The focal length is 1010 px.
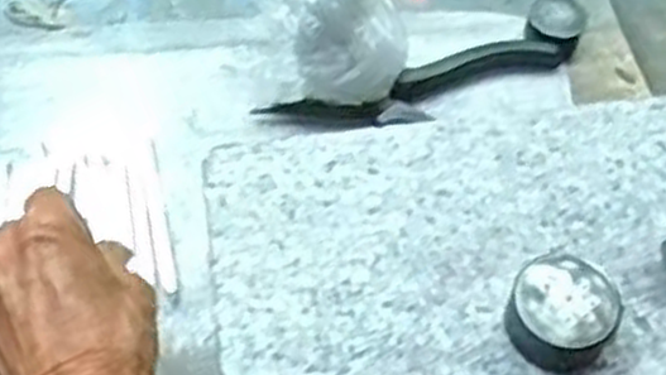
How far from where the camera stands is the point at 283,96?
0.51m

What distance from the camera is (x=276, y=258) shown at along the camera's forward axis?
0.38 metres

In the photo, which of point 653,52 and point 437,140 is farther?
point 653,52

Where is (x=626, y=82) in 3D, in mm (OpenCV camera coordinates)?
(156, -56, 533)

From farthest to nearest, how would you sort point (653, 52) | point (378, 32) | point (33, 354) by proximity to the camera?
1. point (653, 52)
2. point (378, 32)
3. point (33, 354)

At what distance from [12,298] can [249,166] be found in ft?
0.34

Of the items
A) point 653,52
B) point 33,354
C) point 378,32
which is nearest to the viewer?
point 33,354

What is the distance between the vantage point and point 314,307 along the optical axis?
14.60 inches

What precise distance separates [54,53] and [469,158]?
0.25 meters

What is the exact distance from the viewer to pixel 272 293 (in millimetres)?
374

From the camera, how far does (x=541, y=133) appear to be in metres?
0.42

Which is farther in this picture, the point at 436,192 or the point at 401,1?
the point at 401,1

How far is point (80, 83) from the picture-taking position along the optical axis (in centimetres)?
52.4

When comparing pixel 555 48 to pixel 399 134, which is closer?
pixel 399 134

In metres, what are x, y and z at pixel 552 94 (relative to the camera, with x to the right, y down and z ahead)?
(0.114, -0.048, 0.519)

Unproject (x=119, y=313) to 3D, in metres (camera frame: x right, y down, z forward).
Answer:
(-0.075, 0.045, 0.361)

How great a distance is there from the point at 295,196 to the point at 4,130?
18.7 centimetres

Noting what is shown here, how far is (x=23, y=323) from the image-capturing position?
0.36 metres

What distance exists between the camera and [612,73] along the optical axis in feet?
1.77

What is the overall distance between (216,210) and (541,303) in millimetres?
131

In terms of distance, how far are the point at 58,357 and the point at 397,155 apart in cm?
15.2

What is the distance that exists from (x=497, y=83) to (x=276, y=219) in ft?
0.60

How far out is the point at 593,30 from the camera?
0.55m
